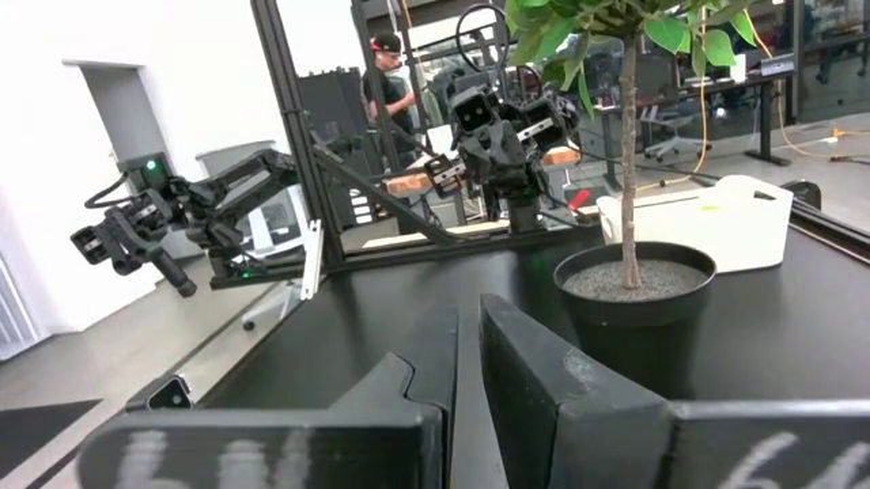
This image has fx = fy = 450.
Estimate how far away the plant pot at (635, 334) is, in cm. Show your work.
Actual size ~ 9.7 cm
Edge pixels: (563, 299), (698, 326)
Size in the image = sqrt((698 - 563)**2 + (326 - 299)**2) = 138 px
Distance = focal length * actual size / size in the image = 450 * 9.7 / 138 = 31.6 cm
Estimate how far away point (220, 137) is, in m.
4.15
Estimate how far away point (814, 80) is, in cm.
409.9
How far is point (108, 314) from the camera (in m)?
3.69
